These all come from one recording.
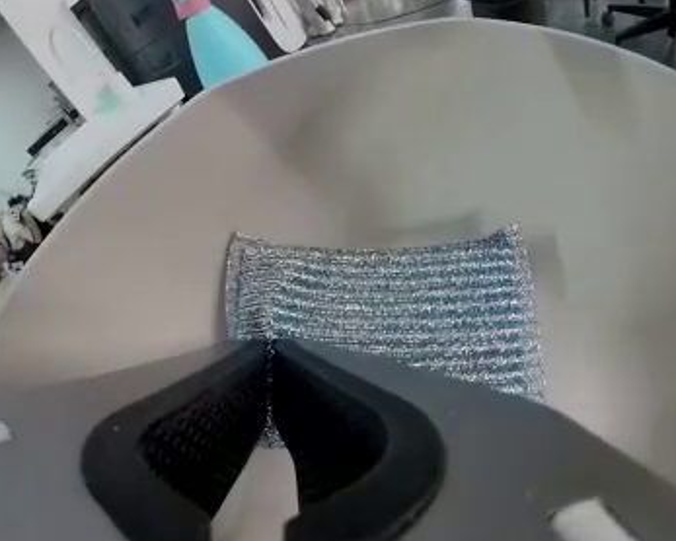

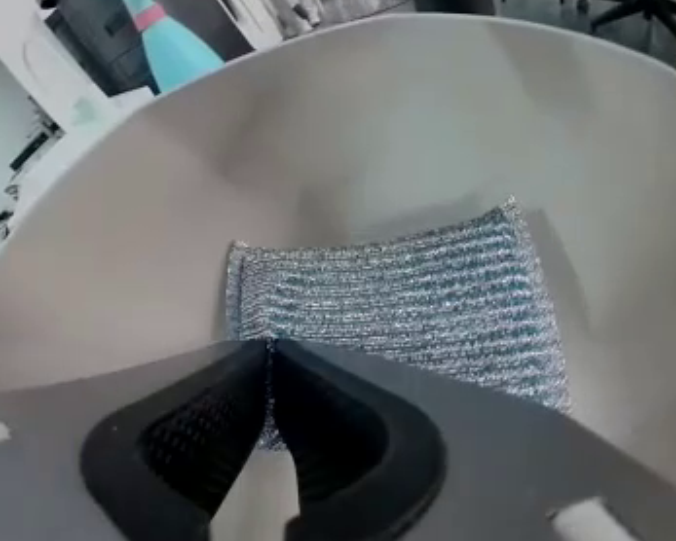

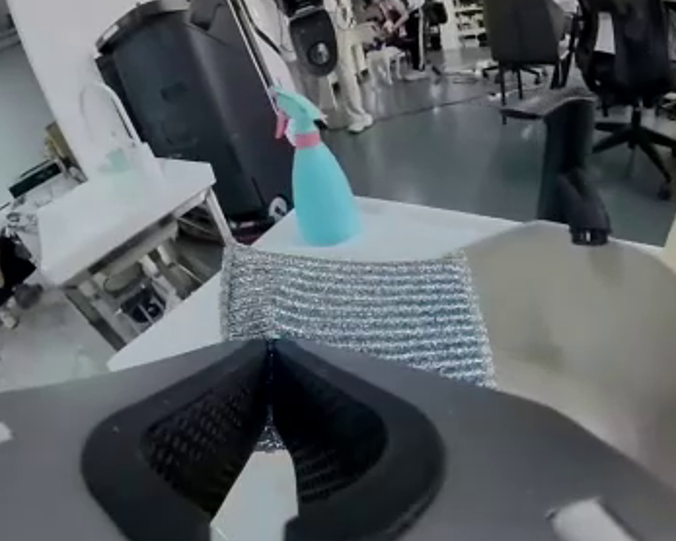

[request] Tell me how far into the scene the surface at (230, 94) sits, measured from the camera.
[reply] 91.3 centimeters
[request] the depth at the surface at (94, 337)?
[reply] 139.6 centimeters
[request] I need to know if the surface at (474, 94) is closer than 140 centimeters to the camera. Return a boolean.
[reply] false
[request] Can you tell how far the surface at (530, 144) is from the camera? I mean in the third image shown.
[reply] 144.6 centimeters
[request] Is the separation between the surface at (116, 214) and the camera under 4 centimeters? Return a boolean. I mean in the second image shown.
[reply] false
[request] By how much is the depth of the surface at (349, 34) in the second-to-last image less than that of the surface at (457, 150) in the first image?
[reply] 4.2 centimeters
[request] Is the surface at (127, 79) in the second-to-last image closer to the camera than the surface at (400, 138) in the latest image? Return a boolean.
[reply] true
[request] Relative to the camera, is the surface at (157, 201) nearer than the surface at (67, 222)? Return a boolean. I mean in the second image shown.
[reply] false
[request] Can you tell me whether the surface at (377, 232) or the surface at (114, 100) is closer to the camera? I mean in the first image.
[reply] the surface at (377, 232)
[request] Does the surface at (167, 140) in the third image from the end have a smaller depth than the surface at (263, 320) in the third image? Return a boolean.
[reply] true
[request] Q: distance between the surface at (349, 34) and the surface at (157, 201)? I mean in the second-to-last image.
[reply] 11.2 centimeters
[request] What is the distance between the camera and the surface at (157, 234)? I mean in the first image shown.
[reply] 10.4 centimeters
